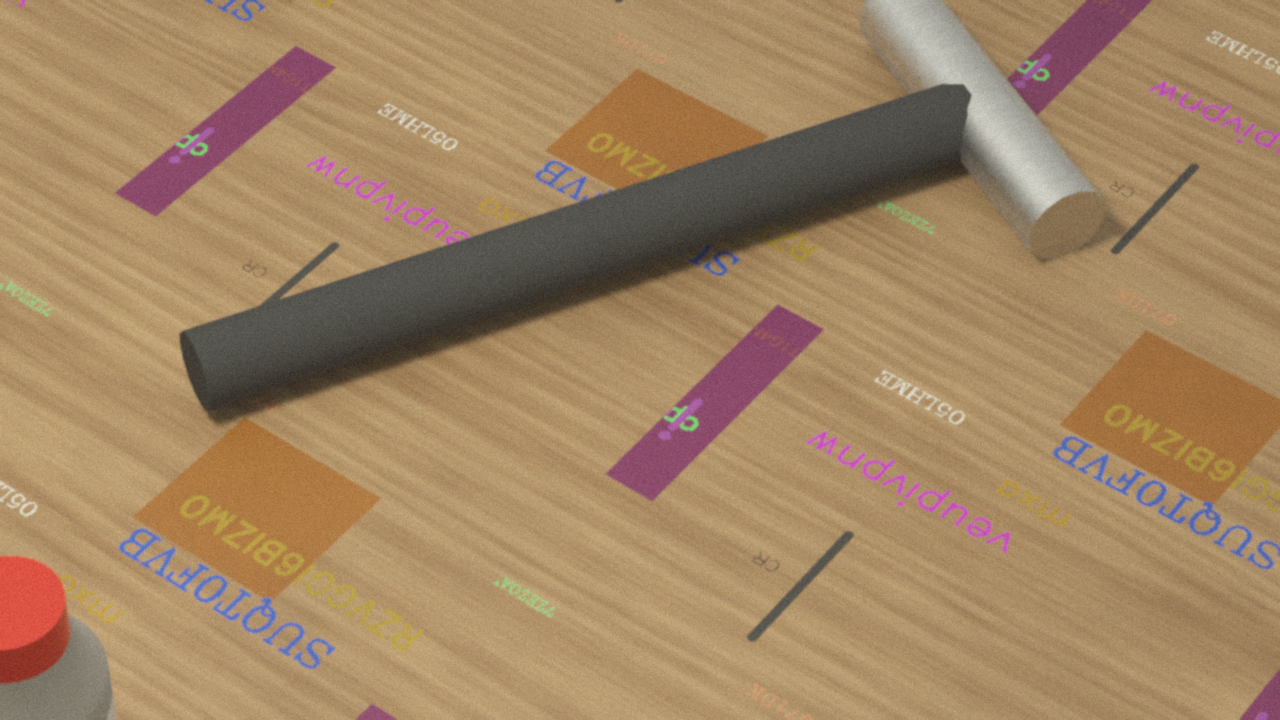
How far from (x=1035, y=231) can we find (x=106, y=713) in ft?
1.109

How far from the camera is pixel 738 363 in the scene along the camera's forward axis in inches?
42.26

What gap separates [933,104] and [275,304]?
216mm

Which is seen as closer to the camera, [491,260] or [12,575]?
[12,575]

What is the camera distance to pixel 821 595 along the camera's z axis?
101.2 cm

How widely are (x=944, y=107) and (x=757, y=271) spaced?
0.079 meters

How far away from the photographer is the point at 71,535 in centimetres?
102.4

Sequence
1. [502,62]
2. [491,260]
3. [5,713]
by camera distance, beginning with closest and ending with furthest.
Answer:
[5,713] → [491,260] → [502,62]

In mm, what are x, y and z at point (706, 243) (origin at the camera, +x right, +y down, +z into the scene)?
(20, -35, 1096)

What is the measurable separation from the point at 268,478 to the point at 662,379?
12.1cm

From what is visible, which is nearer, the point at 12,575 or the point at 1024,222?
the point at 12,575

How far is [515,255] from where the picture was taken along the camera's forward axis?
106.9 cm

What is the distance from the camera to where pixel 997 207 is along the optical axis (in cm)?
110.9

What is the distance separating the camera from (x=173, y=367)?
1.070 metres

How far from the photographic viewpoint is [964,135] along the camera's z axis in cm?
111.5

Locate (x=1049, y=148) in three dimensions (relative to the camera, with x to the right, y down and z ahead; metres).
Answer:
(0.125, -0.065, 1.101)

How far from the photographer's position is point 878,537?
40.45 inches

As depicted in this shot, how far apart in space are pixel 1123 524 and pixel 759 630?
0.369ft

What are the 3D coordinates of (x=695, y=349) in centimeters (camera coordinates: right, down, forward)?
(1.7, -0.3, 107.7)

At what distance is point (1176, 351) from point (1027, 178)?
0.070m

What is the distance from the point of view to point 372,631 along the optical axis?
3.287 feet

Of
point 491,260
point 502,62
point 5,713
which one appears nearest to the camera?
point 5,713

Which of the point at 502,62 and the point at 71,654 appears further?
the point at 502,62
